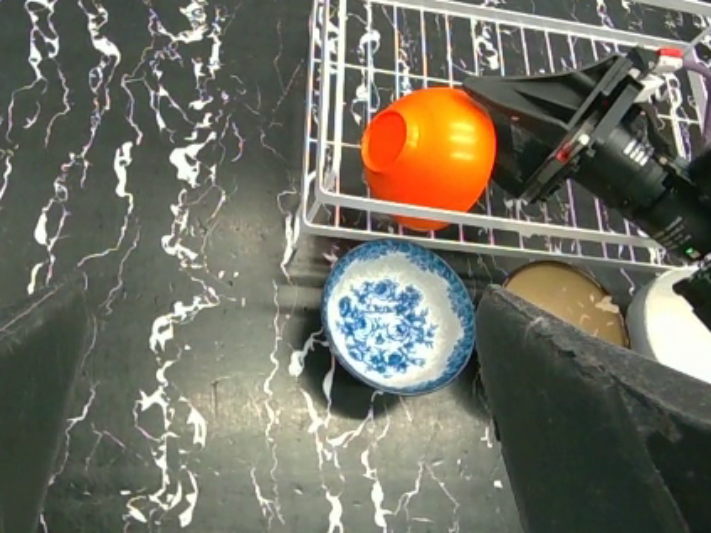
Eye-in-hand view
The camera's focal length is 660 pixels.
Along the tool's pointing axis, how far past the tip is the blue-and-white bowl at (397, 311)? about 19.7 cm
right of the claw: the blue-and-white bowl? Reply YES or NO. YES
